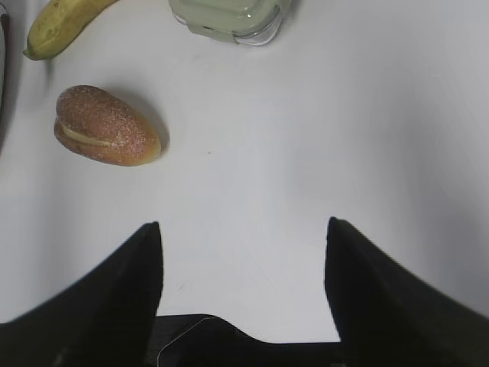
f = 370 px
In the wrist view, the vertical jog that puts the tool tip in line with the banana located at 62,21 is 5 cm up.
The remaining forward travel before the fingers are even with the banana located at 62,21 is 33 cm.
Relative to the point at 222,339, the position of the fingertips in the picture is higher.
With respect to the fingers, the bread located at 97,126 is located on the left.
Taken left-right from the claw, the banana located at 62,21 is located 18 cm left.
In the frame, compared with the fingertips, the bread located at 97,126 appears higher.
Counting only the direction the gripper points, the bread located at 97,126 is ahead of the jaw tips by 21 cm.
